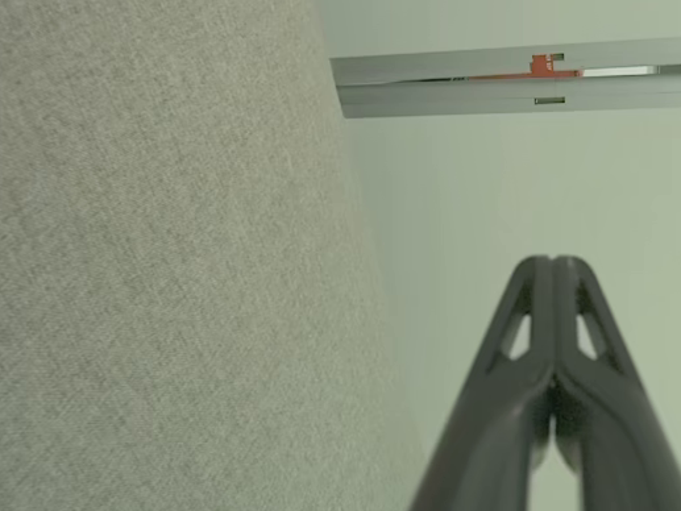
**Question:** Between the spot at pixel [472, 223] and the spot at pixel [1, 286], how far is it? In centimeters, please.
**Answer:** 67.2 centimeters

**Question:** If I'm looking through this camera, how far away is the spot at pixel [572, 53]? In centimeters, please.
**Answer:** 65.3 centimeters

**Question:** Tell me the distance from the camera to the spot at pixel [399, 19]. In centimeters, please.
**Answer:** 69.7 centimeters

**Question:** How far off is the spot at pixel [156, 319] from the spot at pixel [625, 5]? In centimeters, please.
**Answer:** 57.7 centimeters

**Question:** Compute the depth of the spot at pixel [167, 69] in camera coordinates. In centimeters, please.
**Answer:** 25.1 centimeters

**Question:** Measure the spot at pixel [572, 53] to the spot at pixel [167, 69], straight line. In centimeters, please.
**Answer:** 52.6 centimeters

